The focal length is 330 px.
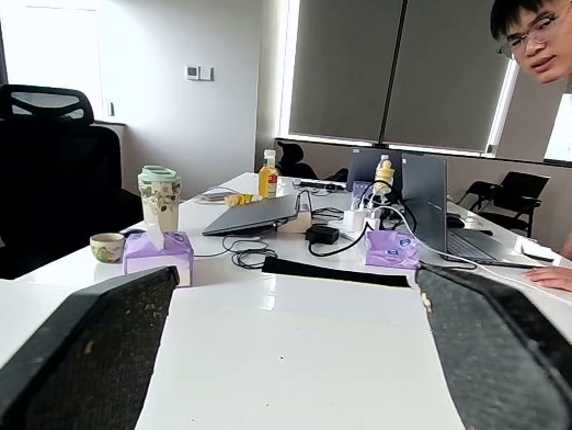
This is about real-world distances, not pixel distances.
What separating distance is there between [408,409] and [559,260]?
2.689 ft

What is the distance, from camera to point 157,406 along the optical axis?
0.958ft

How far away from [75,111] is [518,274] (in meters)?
1.666

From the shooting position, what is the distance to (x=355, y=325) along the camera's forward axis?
1.517 ft

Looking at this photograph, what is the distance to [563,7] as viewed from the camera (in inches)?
27.40

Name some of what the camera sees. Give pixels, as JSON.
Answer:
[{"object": "pale wall", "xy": [179, 133]}, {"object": "black office chair", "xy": [42, 177]}]

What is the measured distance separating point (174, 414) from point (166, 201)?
0.520 m

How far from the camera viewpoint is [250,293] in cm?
53.4

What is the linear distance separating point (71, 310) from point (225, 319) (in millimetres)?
410

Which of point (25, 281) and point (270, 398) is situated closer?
point (270, 398)

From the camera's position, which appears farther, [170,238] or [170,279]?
[170,238]

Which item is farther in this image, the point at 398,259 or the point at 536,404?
the point at 398,259

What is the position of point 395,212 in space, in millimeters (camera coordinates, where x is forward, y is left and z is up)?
(858, -281, 5)

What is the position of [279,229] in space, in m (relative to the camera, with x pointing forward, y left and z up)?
(0.899, 0.016, -0.041)

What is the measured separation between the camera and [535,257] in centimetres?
86.4

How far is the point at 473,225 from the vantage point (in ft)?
3.841

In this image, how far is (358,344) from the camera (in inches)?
16.36

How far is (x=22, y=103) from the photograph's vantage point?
135.3 cm
